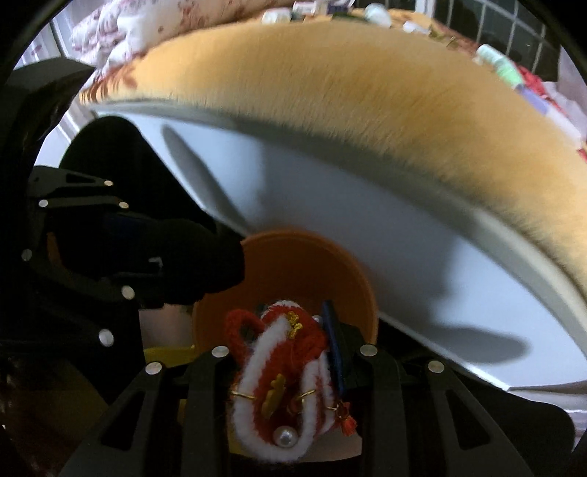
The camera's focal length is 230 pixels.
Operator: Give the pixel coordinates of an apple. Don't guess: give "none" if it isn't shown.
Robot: none
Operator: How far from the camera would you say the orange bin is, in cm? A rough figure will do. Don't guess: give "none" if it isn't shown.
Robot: 34
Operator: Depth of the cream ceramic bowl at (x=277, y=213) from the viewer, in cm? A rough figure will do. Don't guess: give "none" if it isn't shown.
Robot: none
